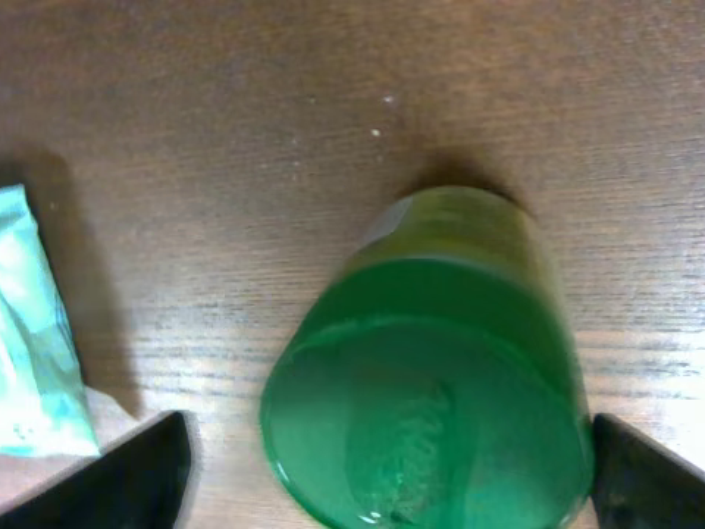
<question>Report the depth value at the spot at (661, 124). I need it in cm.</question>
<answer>about 12.7 cm</answer>
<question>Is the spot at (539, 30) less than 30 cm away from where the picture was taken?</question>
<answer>yep</answer>
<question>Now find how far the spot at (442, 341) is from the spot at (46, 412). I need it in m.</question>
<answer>about 0.207 m</answer>
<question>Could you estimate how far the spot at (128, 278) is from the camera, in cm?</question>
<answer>about 20.6 cm</answer>
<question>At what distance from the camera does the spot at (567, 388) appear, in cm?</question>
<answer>about 7.7 cm</answer>
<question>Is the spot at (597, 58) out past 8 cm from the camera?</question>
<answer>yep</answer>
